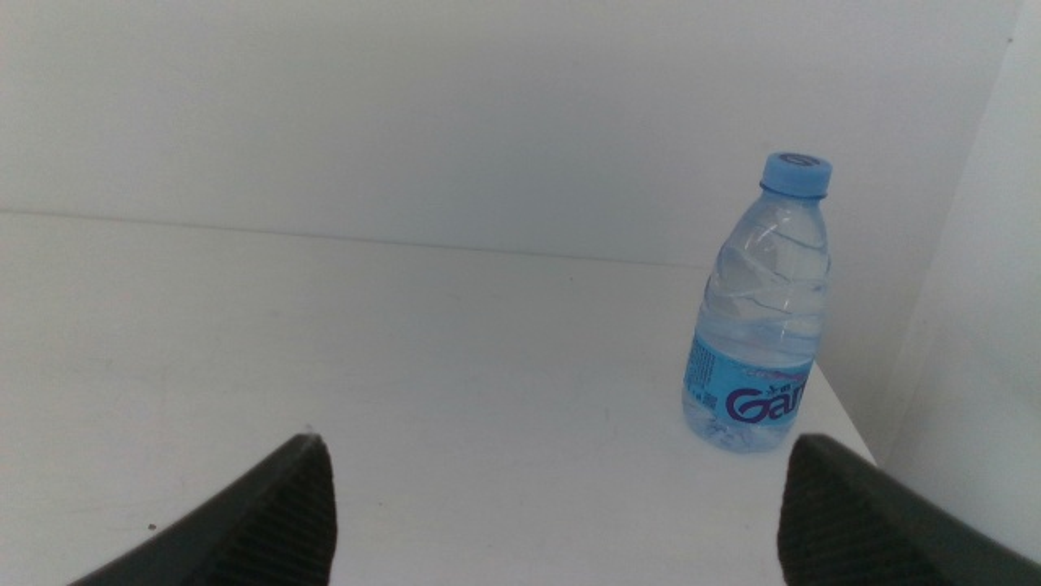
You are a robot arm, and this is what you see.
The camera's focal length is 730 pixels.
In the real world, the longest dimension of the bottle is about 16.4 centimetres.
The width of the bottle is 6.2 centimetres.
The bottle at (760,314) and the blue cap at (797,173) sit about 7.4 centimetres from each other.
